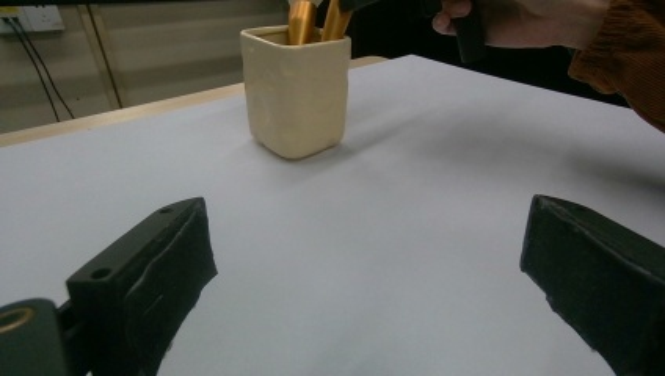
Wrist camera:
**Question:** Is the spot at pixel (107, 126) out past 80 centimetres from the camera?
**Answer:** No.

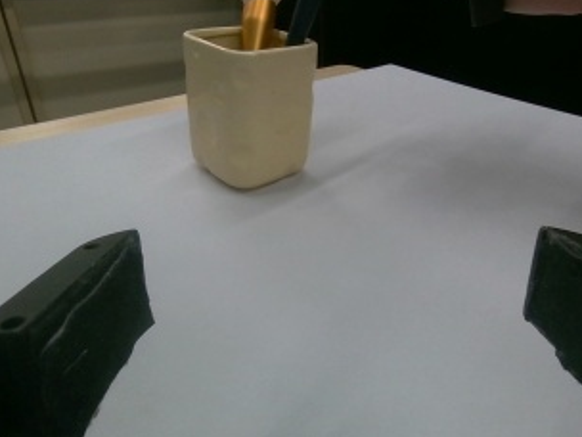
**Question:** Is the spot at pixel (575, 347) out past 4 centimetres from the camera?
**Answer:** Yes.

